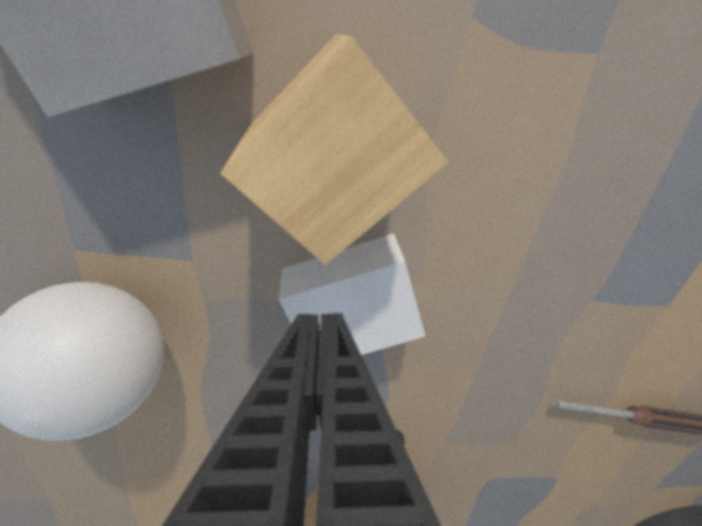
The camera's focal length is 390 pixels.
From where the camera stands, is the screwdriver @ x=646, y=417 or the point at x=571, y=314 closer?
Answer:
the point at x=571, y=314
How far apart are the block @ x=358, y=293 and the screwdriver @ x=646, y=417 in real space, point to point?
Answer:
20.6 cm
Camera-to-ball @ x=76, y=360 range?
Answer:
12.3 cm
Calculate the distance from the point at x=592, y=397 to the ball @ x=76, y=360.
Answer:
26.1 cm
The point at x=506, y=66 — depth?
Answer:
13.4 cm
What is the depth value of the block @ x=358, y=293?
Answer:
15.0 cm
